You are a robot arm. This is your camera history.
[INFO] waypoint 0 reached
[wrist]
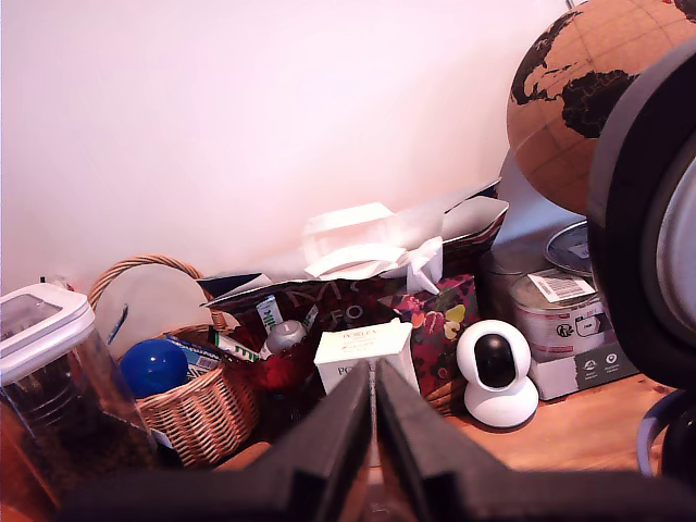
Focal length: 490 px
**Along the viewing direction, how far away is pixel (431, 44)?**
642 millimetres

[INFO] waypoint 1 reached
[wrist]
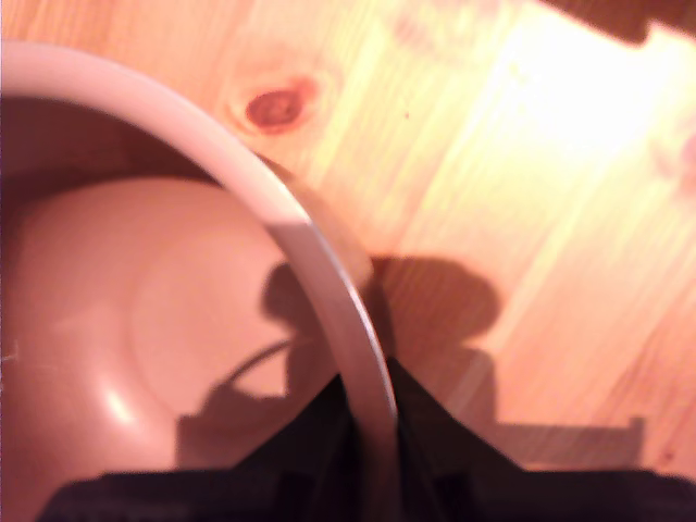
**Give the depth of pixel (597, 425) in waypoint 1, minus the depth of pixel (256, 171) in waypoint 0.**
-502 millimetres

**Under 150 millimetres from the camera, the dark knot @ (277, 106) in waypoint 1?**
no

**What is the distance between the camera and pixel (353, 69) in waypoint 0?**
649 millimetres

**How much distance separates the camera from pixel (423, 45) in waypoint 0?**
642 millimetres

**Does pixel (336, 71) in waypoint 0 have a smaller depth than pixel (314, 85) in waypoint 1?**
no

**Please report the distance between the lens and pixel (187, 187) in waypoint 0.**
698 millimetres

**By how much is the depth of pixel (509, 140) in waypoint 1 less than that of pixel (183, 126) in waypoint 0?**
482 millimetres

